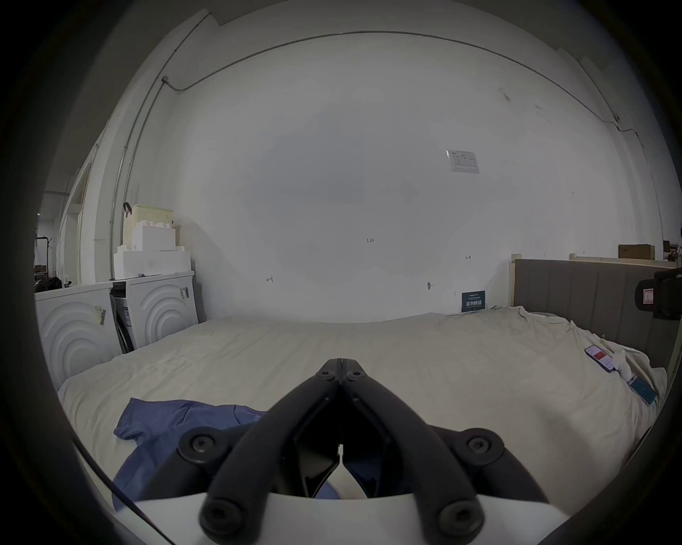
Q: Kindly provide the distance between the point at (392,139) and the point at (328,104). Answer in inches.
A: 21.3 inches or so.
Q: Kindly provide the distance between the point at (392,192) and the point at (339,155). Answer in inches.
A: 16.0 inches or so.
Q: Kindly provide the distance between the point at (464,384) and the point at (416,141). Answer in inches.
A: 51.6 inches or so.
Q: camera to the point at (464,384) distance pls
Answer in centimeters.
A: I'd say 42.7 centimeters.
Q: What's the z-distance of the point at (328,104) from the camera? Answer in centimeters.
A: Around 109.1 centimeters.
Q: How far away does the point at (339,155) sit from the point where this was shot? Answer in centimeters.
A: 112.1 centimeters, roughly.
